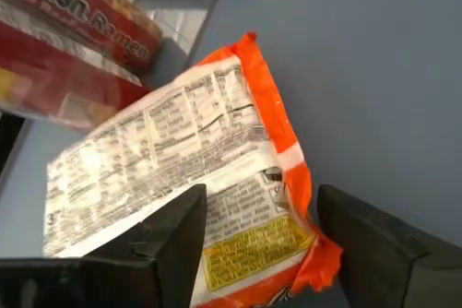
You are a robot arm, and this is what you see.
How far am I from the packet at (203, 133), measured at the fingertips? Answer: Around 3.4 centimeters.
